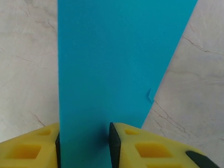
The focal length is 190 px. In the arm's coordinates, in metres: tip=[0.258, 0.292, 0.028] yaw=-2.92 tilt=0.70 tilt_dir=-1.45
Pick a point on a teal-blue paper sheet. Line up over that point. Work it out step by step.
Teal-blue paper sheet: at (116, 34)
Spot straight below the gripper: (87, 131)
Error right in the picture ≈ 0.020 m
Error up in the picture ≈ 0.058 m
Picture right, in the arm's axes = (cos(yaw), sin(yaw)) = (cos(-2.92), sin(-2.92)) = (-0.976, -0.220)
Picture up, in the arm's axes = (-sin(yaw), cos(yaw)) = (0.220, -0.976)
Move = error right × picture right + error up × picture up = 0.020 × (-0.976, -0.220) + 0.058 × (0.220, -0.976) = (-0.007, -0.061) m
Goal = tip + move = (0.258, 0.292) + (-0.007, -0.061) = (0.251, 0.231) m
Length of the move = √((-0.007)² + (-0.061)²) = 0.061 m
Lined up before the move (within 0.02 m)? 0.061 ≥ 0.02, so no
